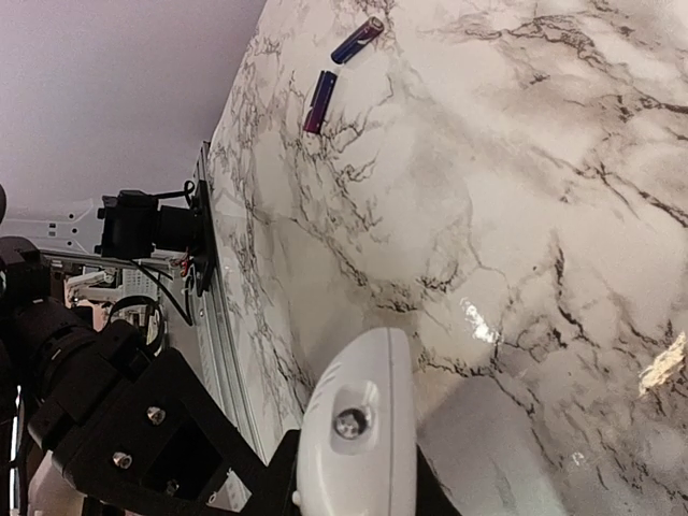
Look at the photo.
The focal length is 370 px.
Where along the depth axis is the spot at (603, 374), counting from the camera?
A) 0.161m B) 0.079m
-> B
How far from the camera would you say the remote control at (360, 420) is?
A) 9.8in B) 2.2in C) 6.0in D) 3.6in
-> B
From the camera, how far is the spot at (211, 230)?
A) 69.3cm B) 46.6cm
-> B
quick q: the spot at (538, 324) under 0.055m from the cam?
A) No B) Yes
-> A
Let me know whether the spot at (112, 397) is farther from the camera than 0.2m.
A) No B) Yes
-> A
